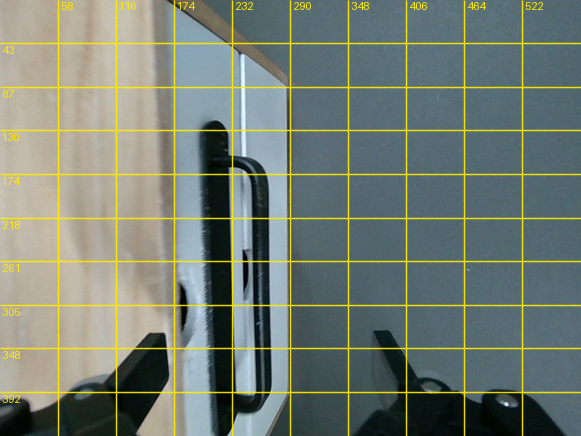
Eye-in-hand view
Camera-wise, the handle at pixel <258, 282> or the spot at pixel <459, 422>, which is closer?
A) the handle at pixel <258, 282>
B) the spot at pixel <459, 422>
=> B
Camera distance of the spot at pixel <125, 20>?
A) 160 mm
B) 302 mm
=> A
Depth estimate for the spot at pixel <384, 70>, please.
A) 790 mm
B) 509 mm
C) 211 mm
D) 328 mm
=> D
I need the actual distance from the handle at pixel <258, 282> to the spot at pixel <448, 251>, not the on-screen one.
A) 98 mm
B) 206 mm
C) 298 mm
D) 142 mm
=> B
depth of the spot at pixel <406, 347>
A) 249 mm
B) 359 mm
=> B
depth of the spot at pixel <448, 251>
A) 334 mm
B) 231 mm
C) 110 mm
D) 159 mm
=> A
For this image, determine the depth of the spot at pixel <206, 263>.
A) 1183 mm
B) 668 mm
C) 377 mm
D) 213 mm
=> D
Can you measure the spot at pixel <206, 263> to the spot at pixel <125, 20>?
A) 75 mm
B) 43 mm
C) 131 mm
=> C
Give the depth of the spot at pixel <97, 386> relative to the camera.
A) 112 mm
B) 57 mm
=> A
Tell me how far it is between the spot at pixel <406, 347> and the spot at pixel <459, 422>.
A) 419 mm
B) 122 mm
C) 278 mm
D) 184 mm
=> C
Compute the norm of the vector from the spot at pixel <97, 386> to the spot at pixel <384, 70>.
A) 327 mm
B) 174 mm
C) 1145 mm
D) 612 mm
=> A
